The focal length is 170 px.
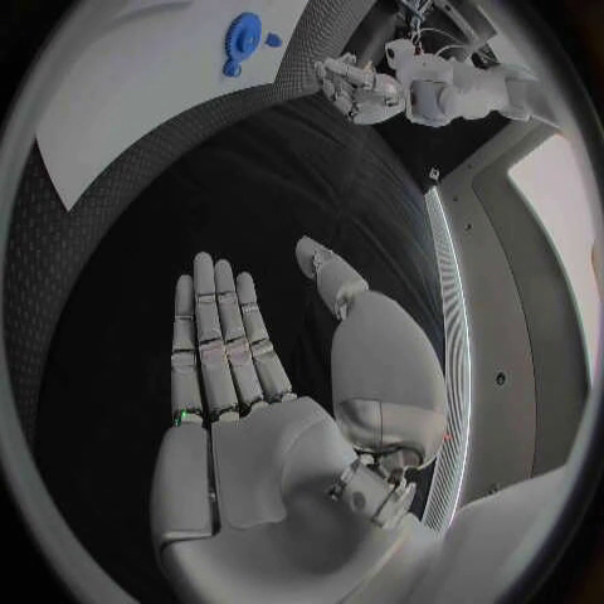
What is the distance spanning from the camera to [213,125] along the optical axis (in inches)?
7.89

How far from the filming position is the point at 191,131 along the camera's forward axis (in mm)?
169

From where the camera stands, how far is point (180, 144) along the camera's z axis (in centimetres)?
16.6
